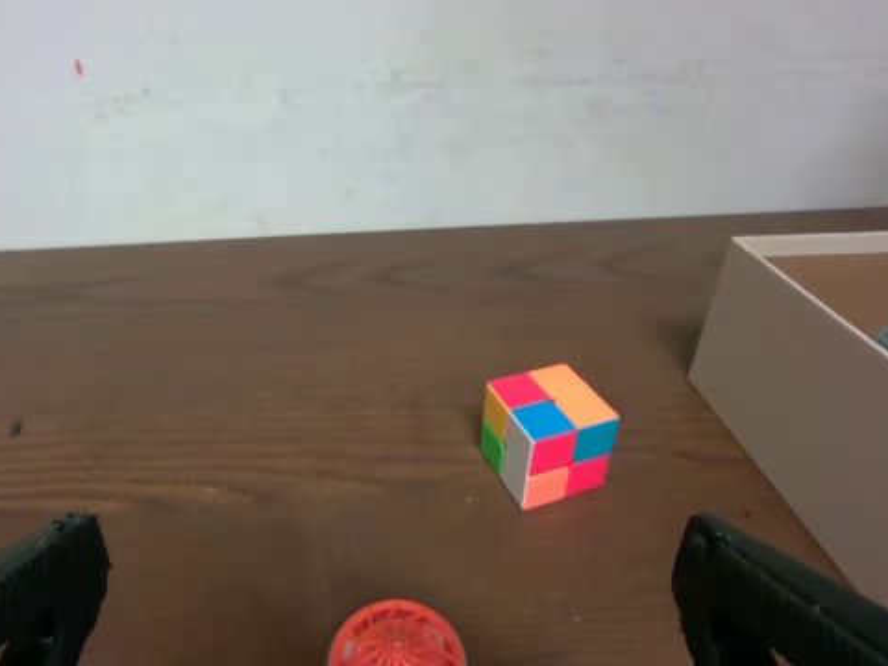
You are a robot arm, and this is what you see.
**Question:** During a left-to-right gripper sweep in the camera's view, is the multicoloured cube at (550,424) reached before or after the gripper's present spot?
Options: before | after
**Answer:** after

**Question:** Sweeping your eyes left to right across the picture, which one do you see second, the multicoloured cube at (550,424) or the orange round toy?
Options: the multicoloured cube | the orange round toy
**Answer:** the multicoloured cube

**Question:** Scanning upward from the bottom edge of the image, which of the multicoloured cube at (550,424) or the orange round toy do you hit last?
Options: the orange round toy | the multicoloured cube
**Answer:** the multicoloured cube

